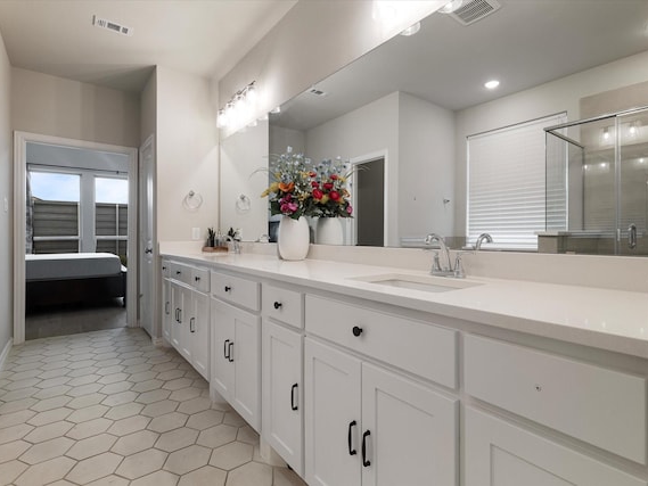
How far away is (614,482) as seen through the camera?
1.89 feet

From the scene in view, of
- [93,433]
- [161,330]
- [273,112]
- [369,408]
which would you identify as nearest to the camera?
[369,408]

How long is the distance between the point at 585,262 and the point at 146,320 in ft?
12.6

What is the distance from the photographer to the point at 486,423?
2.46 feet

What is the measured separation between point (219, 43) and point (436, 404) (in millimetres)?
3108

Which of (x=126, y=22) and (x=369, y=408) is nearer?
(x=369, y=408)

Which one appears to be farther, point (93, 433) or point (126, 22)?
point (126, 22)

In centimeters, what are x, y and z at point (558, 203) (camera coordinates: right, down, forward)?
(76, -13, 115)

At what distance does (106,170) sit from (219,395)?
23.7 feet

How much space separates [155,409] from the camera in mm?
2140

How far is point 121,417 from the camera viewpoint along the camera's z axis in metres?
2.05

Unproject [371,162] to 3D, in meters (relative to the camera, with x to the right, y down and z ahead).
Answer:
(0.25, -0.42, 1.86)

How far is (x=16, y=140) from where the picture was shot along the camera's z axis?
3.46 metres

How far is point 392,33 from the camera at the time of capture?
1.68 meters

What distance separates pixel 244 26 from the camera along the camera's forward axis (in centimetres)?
270

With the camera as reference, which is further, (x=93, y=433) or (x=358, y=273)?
(x=93, y=433)

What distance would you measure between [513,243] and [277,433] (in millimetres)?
1174

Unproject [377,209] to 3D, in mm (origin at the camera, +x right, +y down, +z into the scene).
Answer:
(276, -169, 1854)

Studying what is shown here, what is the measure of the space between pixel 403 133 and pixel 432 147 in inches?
7.9

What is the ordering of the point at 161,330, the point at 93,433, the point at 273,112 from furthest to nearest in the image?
1. the point at 161,330
2. the point at 273,112
3. the point at 93,433

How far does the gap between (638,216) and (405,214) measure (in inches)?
33.6

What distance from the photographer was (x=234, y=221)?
3349mm

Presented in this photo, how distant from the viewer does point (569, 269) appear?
1104mm
